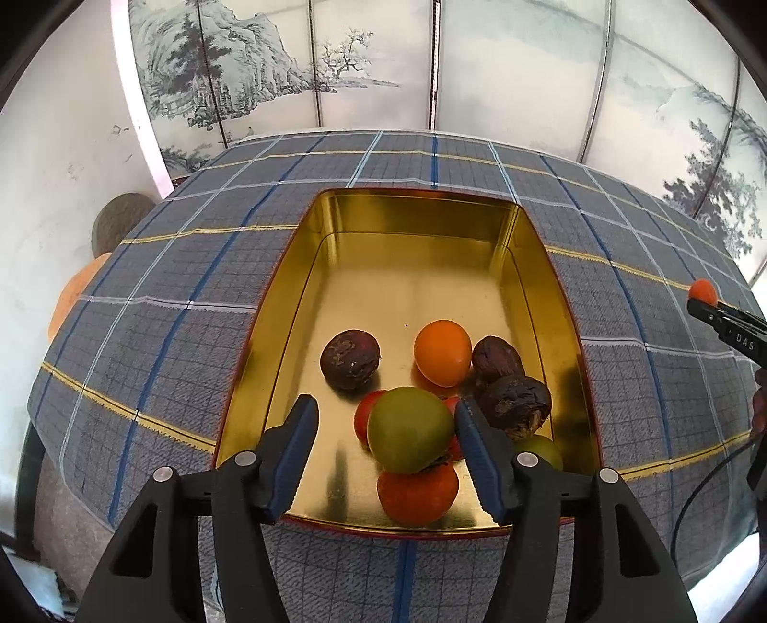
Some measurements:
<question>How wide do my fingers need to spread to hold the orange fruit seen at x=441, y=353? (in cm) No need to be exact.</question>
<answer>The orange fruit seen at x=441, y=353: about 3 centimetres.</answer>
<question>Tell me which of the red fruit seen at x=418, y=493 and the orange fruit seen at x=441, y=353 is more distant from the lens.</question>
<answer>The orange fruit, I'd say.</answer>
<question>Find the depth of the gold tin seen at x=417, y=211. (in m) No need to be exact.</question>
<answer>Roughly 0.24 metres.</answer>
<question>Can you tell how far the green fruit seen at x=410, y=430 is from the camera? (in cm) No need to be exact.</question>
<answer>Maybe 10 centimetres.</answer>
